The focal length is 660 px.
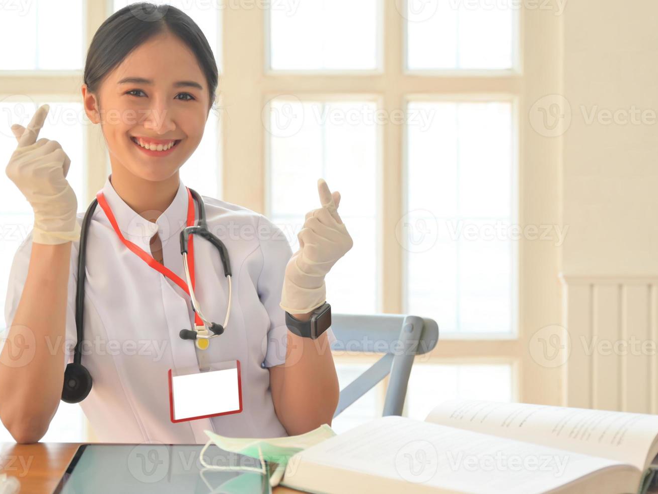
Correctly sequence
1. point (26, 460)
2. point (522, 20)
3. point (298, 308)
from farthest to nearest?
point (522, 20) → point (298, 308) → point (26, 460)

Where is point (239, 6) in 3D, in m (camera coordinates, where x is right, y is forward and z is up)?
(-0.36, 2.66, 0.96)

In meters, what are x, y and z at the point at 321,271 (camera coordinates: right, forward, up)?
(-0.01, 1.10, -0.04)

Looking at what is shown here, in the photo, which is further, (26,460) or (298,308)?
(298,308)

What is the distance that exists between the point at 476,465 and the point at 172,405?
21.0 inches

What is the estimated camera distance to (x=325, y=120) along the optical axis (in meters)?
2.75

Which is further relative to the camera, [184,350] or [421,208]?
[421,208]

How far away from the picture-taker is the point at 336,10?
9.13ft

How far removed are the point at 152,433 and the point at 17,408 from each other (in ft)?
0.78

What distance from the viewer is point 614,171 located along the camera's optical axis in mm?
2576

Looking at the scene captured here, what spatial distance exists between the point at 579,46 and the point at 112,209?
202 cm

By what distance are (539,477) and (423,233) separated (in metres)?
2.10

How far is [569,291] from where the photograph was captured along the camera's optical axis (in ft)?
8.50

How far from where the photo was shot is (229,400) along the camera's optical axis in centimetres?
111

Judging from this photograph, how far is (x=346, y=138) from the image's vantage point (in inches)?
109

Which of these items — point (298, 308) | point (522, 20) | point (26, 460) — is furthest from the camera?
point (522, 20)

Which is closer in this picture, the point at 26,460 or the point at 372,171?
the point at 26,460

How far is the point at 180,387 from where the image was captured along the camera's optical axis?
107 centimetres

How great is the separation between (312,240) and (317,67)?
1860 millimetres

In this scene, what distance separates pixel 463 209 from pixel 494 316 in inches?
18.6

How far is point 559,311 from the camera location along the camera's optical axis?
2.68 m

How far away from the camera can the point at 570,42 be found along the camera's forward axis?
2.57m

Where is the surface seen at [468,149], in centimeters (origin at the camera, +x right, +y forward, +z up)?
(59, 278, 41)
